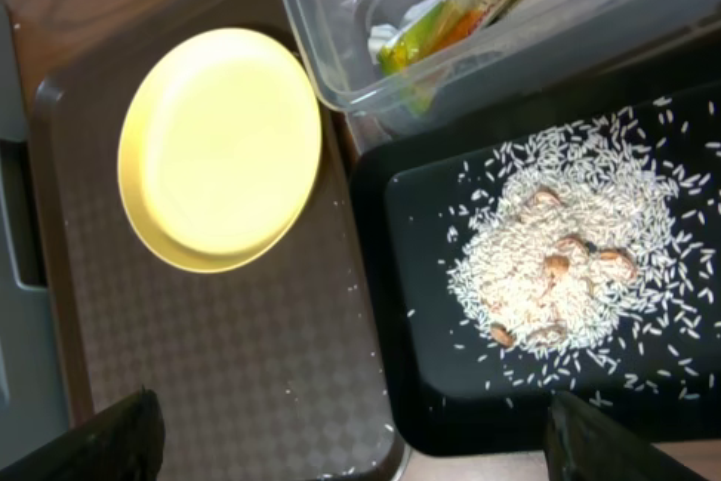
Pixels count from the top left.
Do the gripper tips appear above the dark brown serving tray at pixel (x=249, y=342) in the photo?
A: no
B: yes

A

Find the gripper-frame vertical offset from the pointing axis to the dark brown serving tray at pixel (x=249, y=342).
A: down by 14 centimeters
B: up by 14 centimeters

A

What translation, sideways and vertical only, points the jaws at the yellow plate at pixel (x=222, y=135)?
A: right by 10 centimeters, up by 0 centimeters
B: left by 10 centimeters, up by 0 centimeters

B

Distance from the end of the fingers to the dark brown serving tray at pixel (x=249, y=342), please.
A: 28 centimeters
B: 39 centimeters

A

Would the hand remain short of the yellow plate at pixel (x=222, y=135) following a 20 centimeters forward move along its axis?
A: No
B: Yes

B

